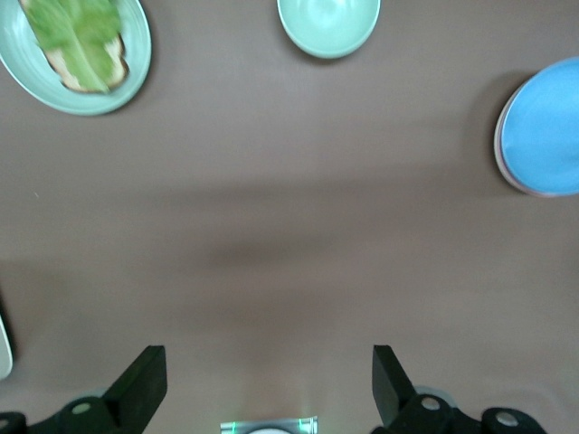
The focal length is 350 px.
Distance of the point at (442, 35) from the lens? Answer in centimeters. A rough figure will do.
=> 52 centimeters.
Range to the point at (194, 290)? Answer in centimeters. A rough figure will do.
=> 60 centimeters.
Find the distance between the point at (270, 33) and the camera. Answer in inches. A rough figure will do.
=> 20 inches.
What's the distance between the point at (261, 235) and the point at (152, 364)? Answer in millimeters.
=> 448 millimeters.
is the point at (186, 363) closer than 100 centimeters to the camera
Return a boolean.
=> True
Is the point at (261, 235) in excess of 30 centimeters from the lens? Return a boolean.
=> True
